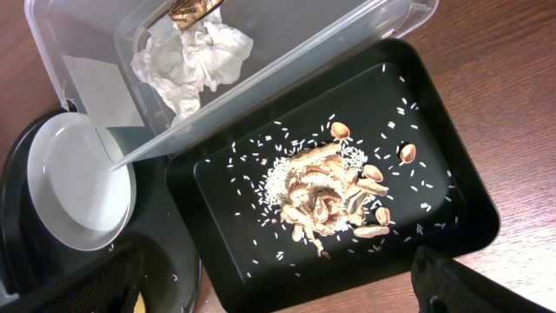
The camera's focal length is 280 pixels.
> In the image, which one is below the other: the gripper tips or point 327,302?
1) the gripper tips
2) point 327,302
2
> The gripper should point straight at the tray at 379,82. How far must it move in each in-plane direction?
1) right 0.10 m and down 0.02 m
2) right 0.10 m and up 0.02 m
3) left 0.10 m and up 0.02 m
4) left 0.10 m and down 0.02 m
2
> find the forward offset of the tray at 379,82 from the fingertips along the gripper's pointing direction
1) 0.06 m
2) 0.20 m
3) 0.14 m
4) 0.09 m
2
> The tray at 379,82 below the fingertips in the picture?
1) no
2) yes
1
